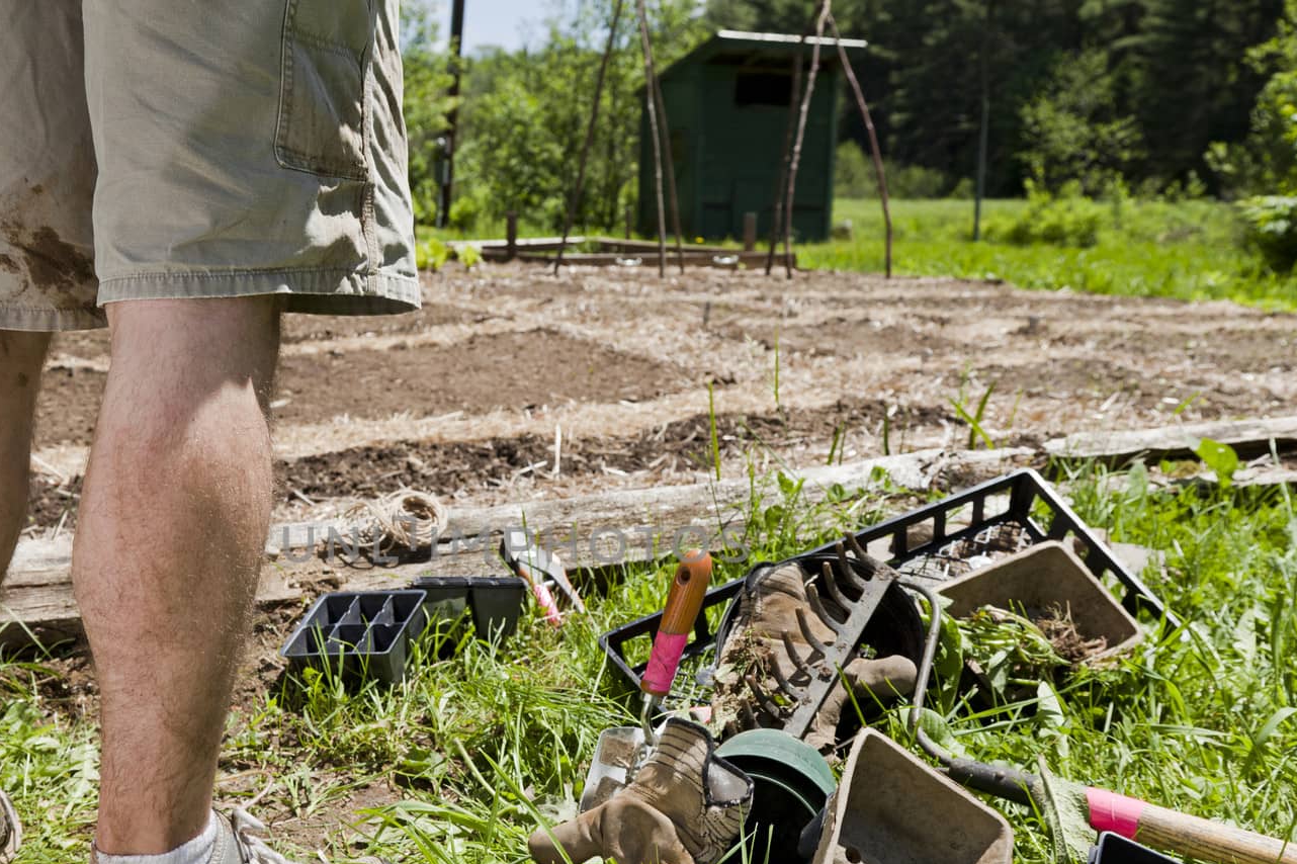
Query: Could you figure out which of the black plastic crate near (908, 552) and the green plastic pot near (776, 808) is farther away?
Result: black plastic crate
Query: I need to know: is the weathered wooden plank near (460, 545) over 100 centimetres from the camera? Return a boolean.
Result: true
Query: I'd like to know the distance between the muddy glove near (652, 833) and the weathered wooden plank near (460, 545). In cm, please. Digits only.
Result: 62.5
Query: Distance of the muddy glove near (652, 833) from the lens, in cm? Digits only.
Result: 113.6
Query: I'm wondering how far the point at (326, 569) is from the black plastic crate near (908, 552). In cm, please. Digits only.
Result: 65.3
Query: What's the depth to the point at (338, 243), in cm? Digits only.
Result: 100.1
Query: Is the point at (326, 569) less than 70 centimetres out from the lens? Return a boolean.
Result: false
